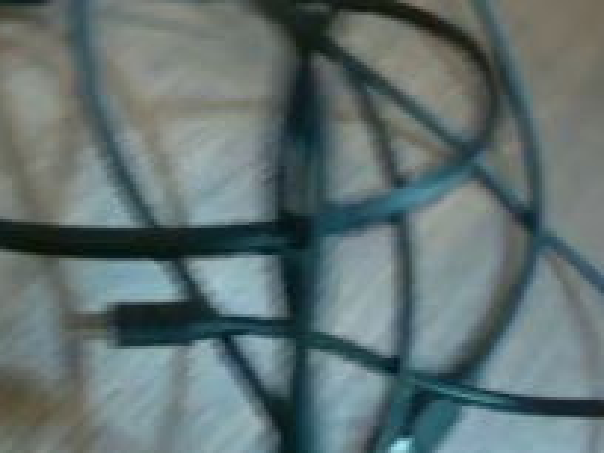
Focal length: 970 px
Prompt: If I'm looking through this camera, how far away is the spot at (x=433, y=217)?
(A) 0.272 metres (B) 0.149 metres
Response: (A) 0.272 metres

Prompt: Say the depth of the spot at (x=430, y=78).
(A) 0.590 metres (B) 0.295 metres (C) 0.074 metres (D) 0.148 metres
Response: (B) 0.295 metres

Prompt: I'd like the distance from the camera to the spot at (x=392, y=344).
(A) 0.426 metres (B) 0.743 metres (C) 0.140 metres (D) 0.245 metres
Response: (D) 0.245 metres

Prompt: Looking at this photo, what's the depth of the spot at (x=125, y=321)?
(A) 0.360 metres (B) 0.194 metres
Response: (B) 0.194 metres

Prompt: Estimate, in the real 3D scene, the distance from the spot at (x=569, y=22) to the spot at (x=125, y=321).
(A) 0.149 metres (B) 0.224 metres
Response: (B) 0.224 metres

Prompt: Is the spot at (x=569, y=22) or is the spot at (x=256, y=223) the farther one from the camera?
(A) the spot at (x=569, y=22) (B) the spot at (x=256, y=223)
Response: (A) the spot at (x=569, y=22)

Prompt: What's the as-the-crow-flies distance from the spot at (x=433, y=217) to the spot at (x=392, y=344)?
(A) 0.044 metres (B) 0.028 metres (C) 0.070 metres (D) 0.110 metres
Response: (A) 0.044 metres

Prompt: How far is the spot at (x=525, y=75) from me, looking through this camera?
(A) 0.871 metres (B) 0.327 metres (C) 0.200 metres (D) 0.533 metres
Response: (B) 0.327 metres

